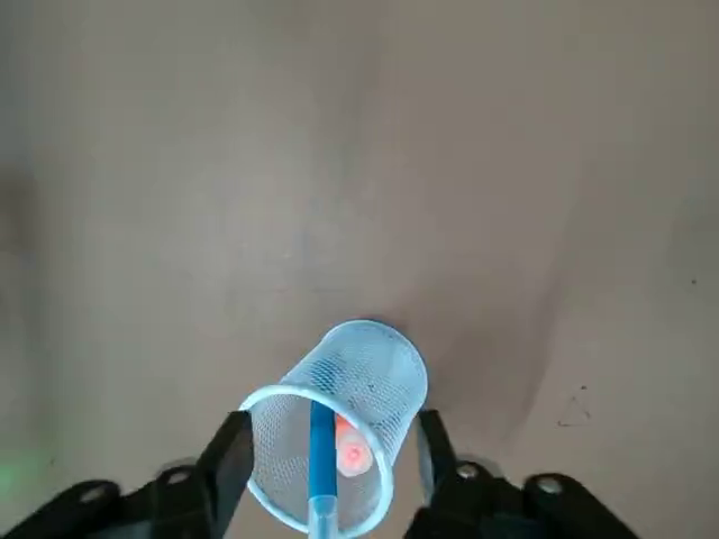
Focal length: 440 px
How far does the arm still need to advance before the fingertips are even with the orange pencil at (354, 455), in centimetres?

7.4 cm

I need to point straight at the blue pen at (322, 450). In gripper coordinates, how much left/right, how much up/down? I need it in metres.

Left by 0.011 m, down by 0.046 m

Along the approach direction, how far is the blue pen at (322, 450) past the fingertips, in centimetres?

6.5 cm

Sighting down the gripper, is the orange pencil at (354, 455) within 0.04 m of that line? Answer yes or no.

No

